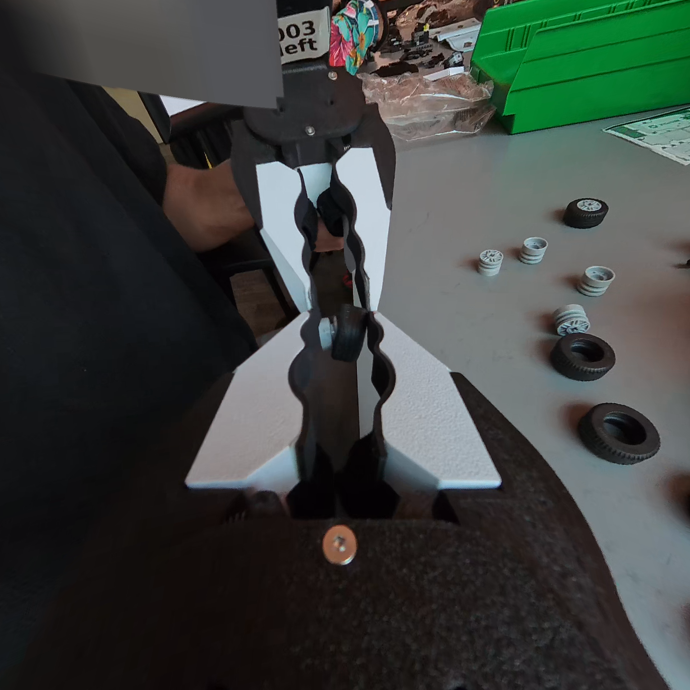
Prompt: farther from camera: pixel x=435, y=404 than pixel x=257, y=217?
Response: No.

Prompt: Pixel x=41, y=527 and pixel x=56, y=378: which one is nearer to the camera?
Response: pixel x=41, y=527

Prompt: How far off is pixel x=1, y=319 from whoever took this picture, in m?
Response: 0.146

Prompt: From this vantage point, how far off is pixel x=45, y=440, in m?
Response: 0.150

